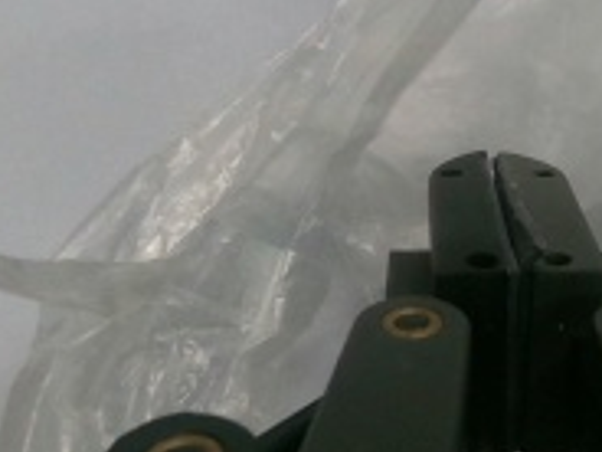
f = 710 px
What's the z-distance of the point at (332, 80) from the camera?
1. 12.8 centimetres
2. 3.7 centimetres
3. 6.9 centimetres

1

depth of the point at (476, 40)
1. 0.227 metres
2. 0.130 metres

2

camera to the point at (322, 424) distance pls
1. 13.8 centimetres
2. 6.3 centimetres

2

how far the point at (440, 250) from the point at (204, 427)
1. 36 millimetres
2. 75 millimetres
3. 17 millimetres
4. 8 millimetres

1

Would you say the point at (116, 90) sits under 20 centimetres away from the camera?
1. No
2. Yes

2

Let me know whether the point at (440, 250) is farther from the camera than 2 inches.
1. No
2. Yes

2

